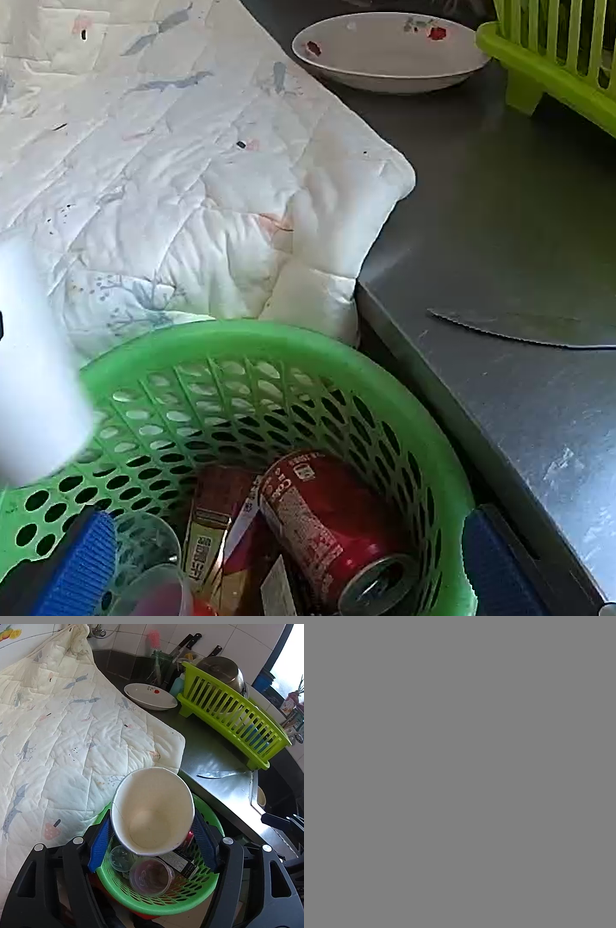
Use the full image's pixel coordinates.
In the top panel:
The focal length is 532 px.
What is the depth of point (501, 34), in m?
0.343
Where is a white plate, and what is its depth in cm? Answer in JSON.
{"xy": [389, 48], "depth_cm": 45.3}
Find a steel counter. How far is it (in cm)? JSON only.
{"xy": [542, 219], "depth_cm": 30.1}
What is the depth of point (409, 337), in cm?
26.4
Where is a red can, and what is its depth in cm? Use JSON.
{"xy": [336, 535], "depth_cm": 29.2}
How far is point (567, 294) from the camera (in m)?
0.266
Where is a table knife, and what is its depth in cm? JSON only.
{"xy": [587, 328], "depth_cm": 25.2}
